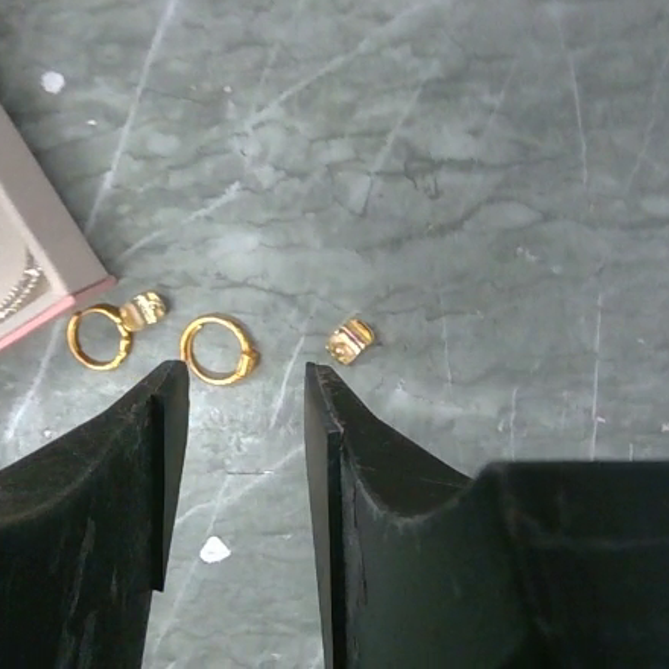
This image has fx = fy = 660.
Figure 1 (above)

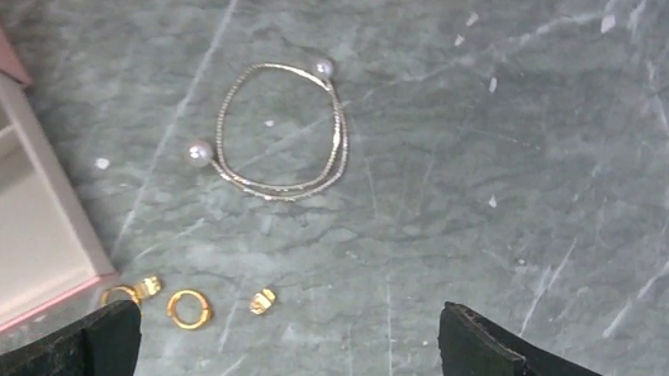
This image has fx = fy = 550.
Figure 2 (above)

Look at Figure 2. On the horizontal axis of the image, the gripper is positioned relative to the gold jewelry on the right.
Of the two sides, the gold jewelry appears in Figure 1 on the left.
